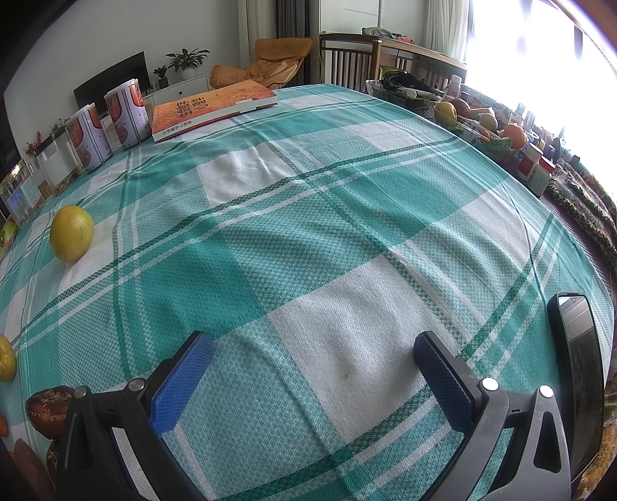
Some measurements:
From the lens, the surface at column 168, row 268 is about 13.3 centimeters away.
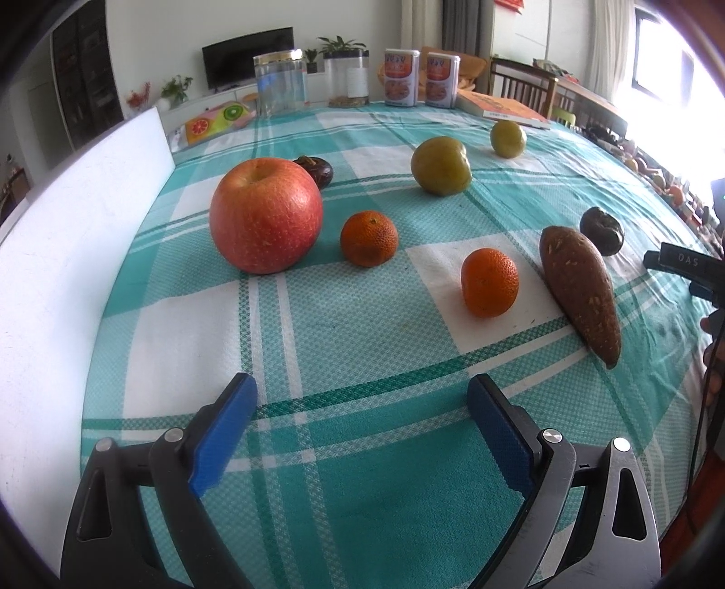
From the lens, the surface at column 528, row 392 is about 10.5 centimeters away.
